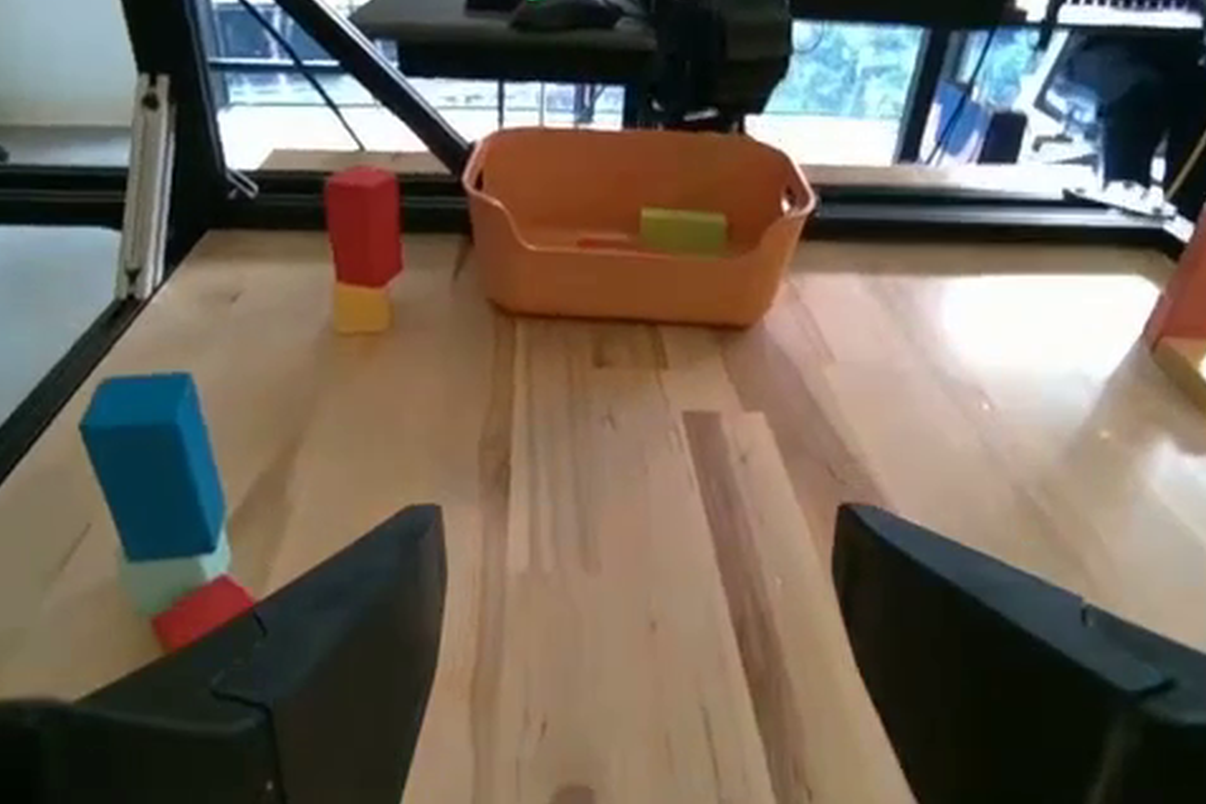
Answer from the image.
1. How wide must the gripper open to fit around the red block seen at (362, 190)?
3.7 centimetres
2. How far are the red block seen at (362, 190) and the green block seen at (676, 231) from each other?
22.8 centimetres
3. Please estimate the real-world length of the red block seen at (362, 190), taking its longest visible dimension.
6.5 centimetres
